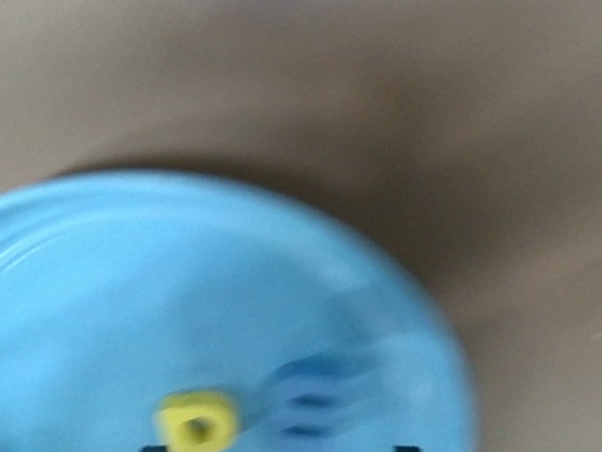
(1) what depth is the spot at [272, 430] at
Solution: 8.0in
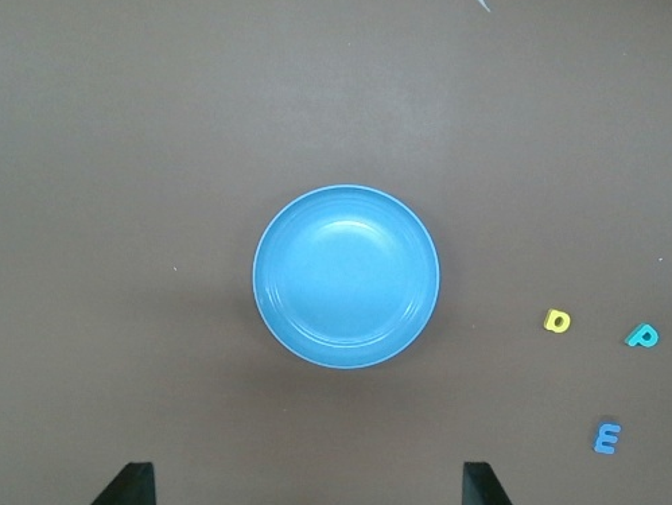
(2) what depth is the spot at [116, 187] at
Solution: 22.3in
